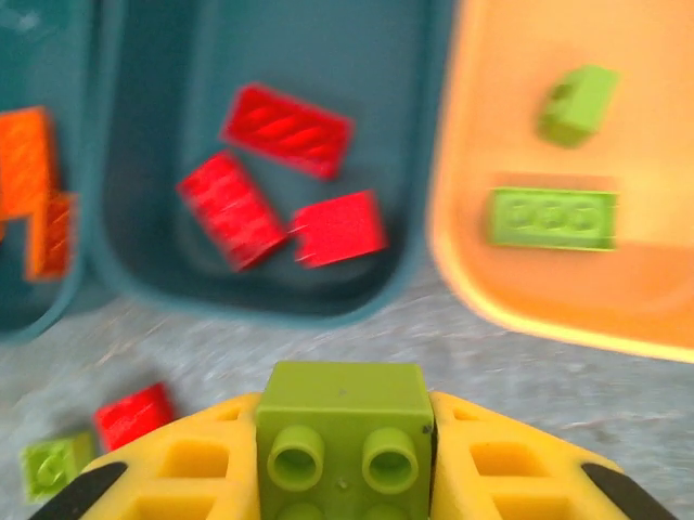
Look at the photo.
Q: How far is pixel column 396, row 430 from where the picture was taken?
1) 74 mm 2) 139 mm
A: 1) 74 mm
Q: What is the depth value of pixel column 192, row 360?
1) 266 mm 2) 186 mm 3) 131 mm
A: 1) 266 mm
Q: Pixel column 583, row 378 is how far from the camera?
1) 236 mm 2) 110 mm
A: 1) 236 mm
Q: 500 mm: is pixel column 185, row 293 farther than that from the camera?
1) Yes 2) No
A: 2) No
Q: How far does the camera sit from pixel column 617, row 23?
1) 557 mm 2) 151 mm 3) 361 mm 4) 233 mm
A: 4) 233 mm
Q: In the actual world, pixel column 396, row 430 is how far from pixel column 185, row 293?
1) 167 mm 2) 79 mm
A: 1) 167 mm
Q: Pixel column 241, row 228 is how far from the camera?
1) 121 mm 2) 240 mm 3) 476 mm
A: 2) 240 mm
